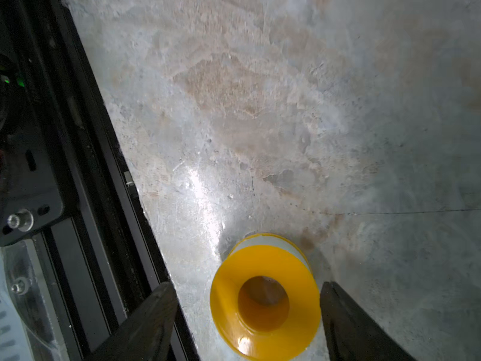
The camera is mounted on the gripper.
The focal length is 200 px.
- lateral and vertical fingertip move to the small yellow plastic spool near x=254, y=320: 0.2 inches right; 1.2 inches down.
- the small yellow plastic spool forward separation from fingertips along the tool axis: 0.3 inches.
